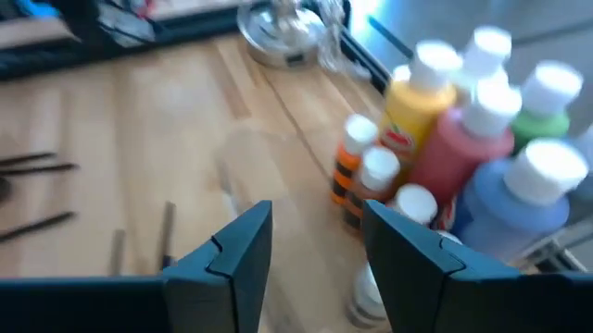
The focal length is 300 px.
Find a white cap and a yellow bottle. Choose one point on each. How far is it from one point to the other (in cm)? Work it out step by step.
White cap: at (548, 169), depth: about 14.5 cm
Yellow bottle: at (421, 96), depth: about 21.7 cm
Difference in the image plane: about 6.1 cm
Depth difference = 21.7 - 14.5 = 7.2 cm
Straight-line distance = sqrt(difference in the image plane^2 + depth difference^2) = sqrt(6.1^2 + 7.2^2) = 9.4 cm
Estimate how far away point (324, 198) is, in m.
0.326
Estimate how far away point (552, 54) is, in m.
1.982
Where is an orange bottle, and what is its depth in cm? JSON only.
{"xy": [361, 134], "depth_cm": 24.6}
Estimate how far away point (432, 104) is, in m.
0.214
